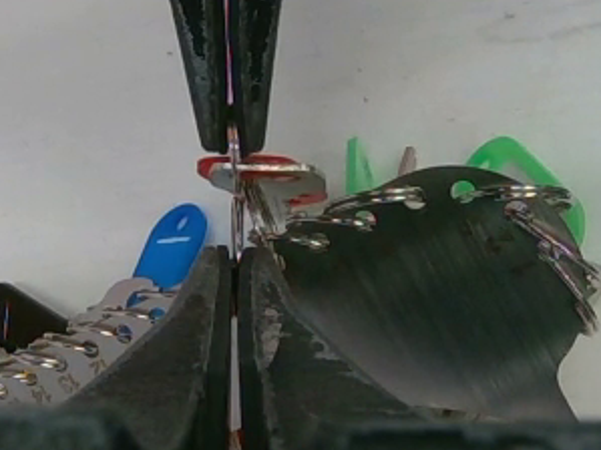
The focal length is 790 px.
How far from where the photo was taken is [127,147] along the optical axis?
0.246 m

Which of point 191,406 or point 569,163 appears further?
point 569,163

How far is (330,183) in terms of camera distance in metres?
0.216

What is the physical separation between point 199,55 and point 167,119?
116mm

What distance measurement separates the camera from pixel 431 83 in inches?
8.51

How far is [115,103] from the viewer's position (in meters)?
0.254

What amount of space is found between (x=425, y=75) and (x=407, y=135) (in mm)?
19

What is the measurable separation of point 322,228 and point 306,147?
84 millimetres

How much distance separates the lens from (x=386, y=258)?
5.43 inches

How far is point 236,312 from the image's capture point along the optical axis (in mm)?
114

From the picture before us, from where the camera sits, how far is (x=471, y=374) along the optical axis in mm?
140

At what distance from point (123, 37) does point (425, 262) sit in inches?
6.53

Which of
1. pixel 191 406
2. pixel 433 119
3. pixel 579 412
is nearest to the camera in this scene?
pixel 191 406

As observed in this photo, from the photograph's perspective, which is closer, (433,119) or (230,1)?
(230,1)

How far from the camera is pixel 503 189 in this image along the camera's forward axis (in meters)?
0.136

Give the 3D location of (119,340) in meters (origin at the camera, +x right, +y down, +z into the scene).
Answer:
(-0.038, 0.024, 0.167)

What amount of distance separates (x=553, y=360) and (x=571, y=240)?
2.1cm

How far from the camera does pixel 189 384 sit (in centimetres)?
8.5

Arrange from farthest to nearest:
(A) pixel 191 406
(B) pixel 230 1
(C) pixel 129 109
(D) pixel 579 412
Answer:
(C) pixel 129 109, (D) pixel 579 412, (B) pixel 230 1, (A) pixel 191 406

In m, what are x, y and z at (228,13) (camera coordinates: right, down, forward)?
(-0.012, -0.035, 0.127)

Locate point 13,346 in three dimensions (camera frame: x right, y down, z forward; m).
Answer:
(-0.083, 0.035, 0.225)

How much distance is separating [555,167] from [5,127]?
0.182 m
